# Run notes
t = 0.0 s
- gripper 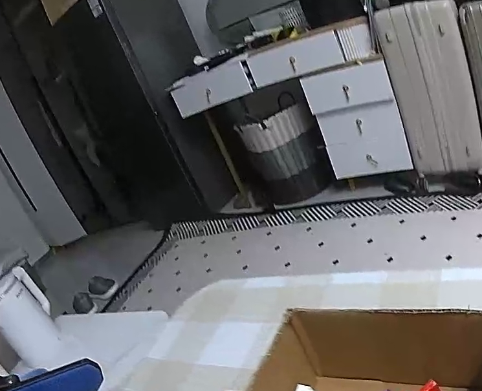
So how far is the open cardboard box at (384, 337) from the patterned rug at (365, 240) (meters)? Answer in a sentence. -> As the crow flies, the open cardboard box at (384, 337) to the patterned rug at (365, 240) is 1.30 m.
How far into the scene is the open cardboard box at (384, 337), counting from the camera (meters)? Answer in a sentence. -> The distance between the lens and the open cardboard box at (384, 337) is 0.33 m.
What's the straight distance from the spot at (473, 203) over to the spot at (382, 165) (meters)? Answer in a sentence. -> The straight-line distance between the spot at (473, 203) and the spot at (382, 165) is 0.48 m.
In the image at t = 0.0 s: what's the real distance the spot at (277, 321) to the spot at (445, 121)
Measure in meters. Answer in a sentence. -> In the real scene, the spot at (277, 321) and the spot at (445, 121) are separated by 1.40 m, point to point.
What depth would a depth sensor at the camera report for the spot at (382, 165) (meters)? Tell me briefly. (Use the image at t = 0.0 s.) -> The spot at (382, 165) is at a depth of 1.82 m.
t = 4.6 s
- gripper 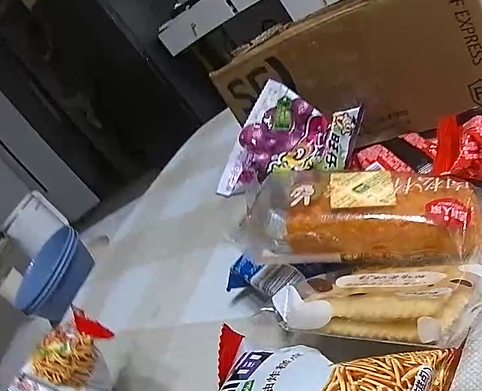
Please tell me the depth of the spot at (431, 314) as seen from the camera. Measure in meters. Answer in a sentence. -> The camera is separated from the spot at (431, 314) by 0.13 m.
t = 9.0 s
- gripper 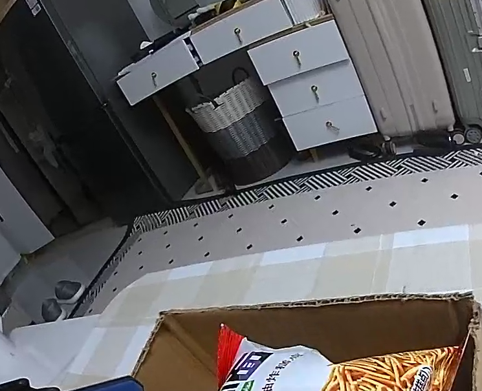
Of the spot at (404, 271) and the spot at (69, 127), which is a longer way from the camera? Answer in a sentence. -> Comparing the spot at (404, 271) with the spot at (69, 127), the object at greater depth is the spot at (69, 127).
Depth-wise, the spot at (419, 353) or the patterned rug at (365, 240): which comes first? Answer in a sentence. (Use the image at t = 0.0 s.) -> Weighing the spot at (419, 353) against the patterned rug at (365, 240) for camera distance, the nearer is the spot at (419, 353).
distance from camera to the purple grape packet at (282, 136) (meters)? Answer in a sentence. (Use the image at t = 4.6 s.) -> By my estimate, the purple grape packet at (282, 136) is 0.30 m from the camera.
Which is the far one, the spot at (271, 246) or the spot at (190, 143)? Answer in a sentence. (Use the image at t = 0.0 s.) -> Of the two, the spot at (271, 246) and the spot at (190, 143), the farther is the spot at (190, 143).
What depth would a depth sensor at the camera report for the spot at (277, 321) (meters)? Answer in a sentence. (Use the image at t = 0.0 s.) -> The distance between the camera and the spot at (277, 321) comes out to 0.55 m.
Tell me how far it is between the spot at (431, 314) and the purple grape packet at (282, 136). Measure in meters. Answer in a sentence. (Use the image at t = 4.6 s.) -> The Euclidean distance from the spot at (431, 314) to the purple grape packet at (282, 136) measures 0.20 m.
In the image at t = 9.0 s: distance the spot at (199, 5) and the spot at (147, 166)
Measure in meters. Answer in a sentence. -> distance from the spot at (199, 5) to the spot at (147, 166) is roughly 0.94 m
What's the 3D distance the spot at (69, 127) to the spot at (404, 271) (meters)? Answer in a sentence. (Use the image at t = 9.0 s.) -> The distance from the spot at (69, 127) to the spot at (404, 271) is 2.39 m.
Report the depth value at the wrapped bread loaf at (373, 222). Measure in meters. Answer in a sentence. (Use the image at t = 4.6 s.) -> The wrapped bread loaf at (373, 222) has a depth from the camera of 0.17 m.
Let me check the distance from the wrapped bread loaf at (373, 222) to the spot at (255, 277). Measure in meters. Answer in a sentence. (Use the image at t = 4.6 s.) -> distance from the wrapped bread loaf at (373, 222) to the spot at (255, 277) is roughly 0.09 m
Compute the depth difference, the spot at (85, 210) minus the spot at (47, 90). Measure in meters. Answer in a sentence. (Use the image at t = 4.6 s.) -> The depth gap between the spot at (47, 90) and the farther spot at (85, 210) is 0.82 m.
